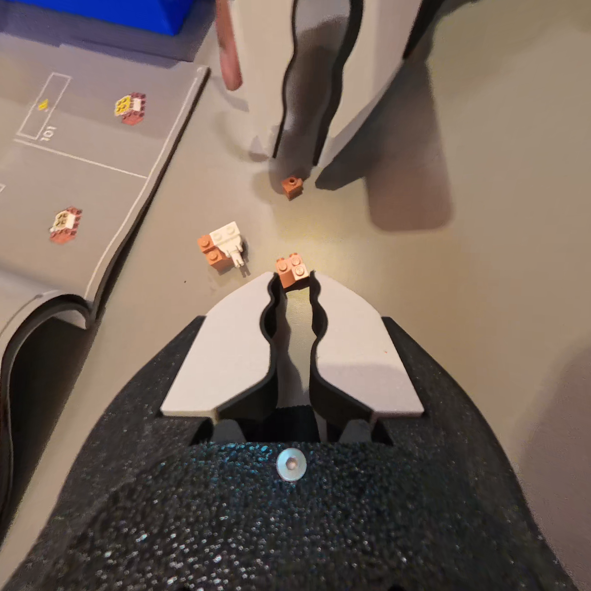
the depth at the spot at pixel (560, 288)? 13.2 centimeters
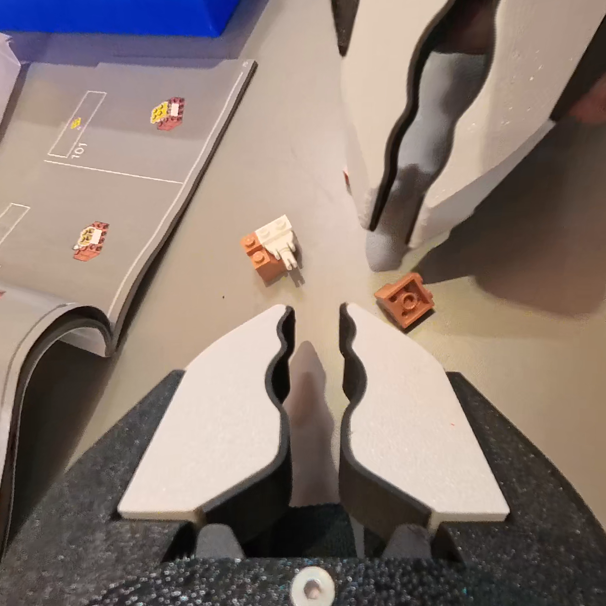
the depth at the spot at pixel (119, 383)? 17.9 centimeters
